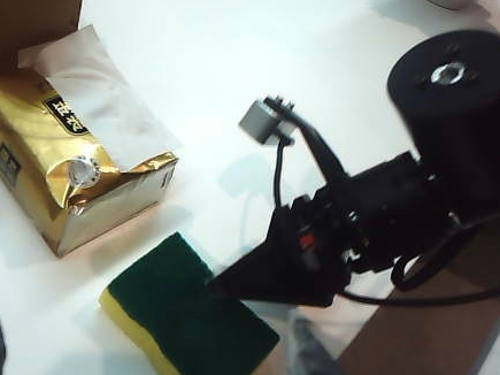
**Question:** Which way, right or left, should you tell someone standing in front of the camera and facing it to turn so the tissue pack at 59,171 is straight ahead?
**Answer:** Right

**Question:** For a person standing opposite the camera and facing it, which side of the sponge at 204,342 is the tissue pack at 59,171 on from their point of view, right or left?
**Answer:** Right

**Question:** If y counts upward from the bottom of the image, does max(y of the sponge at 204,342, y of the tissue pack at 59,171) equal the y of the sponge at 204,342?
**Answer:** No

